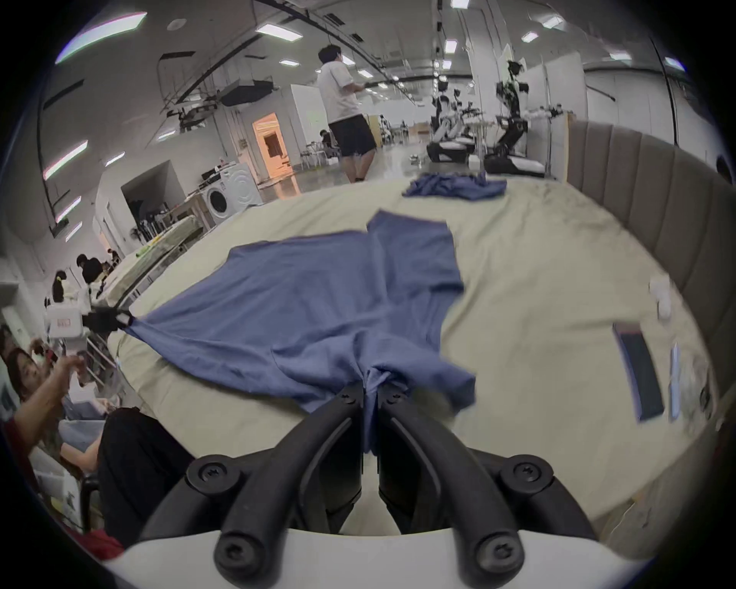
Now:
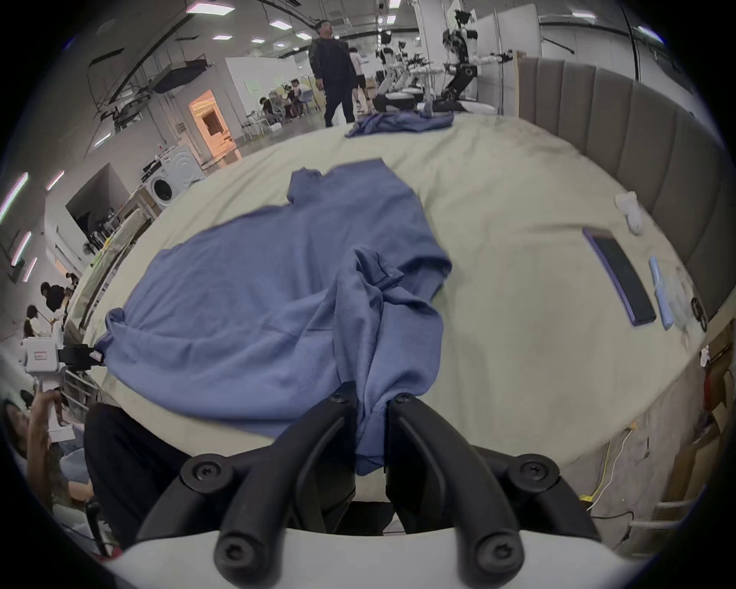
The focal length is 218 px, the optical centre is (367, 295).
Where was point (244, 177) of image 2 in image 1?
[303, 217]
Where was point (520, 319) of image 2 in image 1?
[538, 416]
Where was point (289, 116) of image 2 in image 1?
[346, 152]
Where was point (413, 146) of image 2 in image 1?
[466, 217]
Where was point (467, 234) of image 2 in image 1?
[507, 328]
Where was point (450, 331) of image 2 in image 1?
[477, 421]
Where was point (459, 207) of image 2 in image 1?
[505, 297]
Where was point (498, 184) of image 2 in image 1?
[542, 272]
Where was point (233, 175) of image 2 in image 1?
[296, 209]
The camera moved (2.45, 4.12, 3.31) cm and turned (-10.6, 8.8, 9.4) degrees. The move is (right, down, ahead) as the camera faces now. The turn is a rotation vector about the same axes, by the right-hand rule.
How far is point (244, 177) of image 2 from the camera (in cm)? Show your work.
Same point in image 1: (303, 217)
Lens distortion: too large to triangulate
Depth ≈ 57.4 cm
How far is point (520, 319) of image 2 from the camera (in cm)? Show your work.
Same point in image 1: (538, 416)
Lens distortion: too large to triangulate
Depth ≈ 16.4 cm
